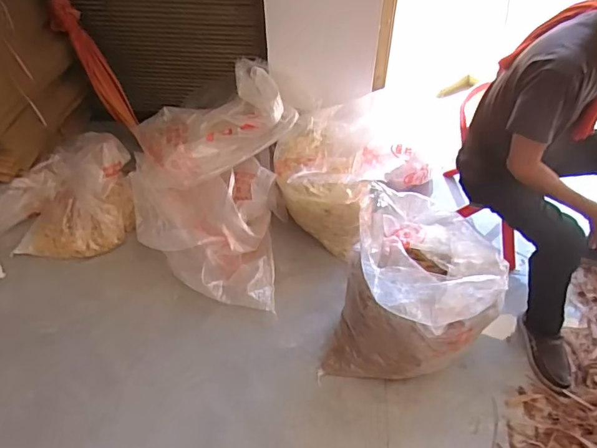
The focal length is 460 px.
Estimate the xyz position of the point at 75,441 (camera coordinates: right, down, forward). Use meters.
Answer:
(-0.600, 0.586, 1.250)

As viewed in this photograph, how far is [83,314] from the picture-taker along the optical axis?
1532mm

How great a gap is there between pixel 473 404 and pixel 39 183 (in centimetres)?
164.1

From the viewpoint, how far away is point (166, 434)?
1.26 metres

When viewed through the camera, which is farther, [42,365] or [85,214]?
[85,214]

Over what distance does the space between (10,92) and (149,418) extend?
118.6 centimetres

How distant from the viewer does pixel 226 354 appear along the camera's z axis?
1.40 meters

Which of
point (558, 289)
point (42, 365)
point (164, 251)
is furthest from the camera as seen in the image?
point (164, 251)

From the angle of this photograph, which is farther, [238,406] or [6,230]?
[6,230]

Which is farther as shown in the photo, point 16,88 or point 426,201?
point 16,88

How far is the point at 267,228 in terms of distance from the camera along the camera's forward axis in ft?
5.15

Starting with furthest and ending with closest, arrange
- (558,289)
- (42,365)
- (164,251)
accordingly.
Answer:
(164,251) → (42,365) → (558,289)

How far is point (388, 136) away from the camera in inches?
106.83

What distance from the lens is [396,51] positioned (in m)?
2.51

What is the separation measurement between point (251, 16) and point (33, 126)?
0.96m

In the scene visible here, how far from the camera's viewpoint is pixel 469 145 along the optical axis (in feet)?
4.54

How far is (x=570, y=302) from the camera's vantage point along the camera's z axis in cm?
153.2

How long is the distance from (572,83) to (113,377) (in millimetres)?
1442

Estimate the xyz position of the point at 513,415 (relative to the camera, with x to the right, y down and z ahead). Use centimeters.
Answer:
(59.7, 53.2, 129.1)

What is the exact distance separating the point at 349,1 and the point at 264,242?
2.769ft

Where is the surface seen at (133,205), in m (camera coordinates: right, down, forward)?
(-0.591, -0.066, 1.658)

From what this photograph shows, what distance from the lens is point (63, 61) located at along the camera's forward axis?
5.847 ft

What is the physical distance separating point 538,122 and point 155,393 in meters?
1.26
